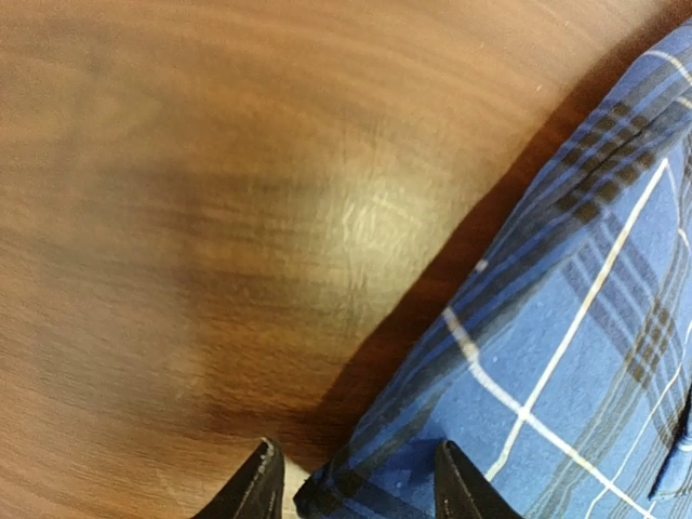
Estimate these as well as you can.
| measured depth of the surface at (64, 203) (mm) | 85 |
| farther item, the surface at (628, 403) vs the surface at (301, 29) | surface at (628, 403) |
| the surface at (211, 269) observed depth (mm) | 99 |
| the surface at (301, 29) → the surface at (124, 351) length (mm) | 114 |
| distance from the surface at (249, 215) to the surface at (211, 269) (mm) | 19 |
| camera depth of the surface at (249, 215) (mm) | 100 |
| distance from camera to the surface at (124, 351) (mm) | 94 |
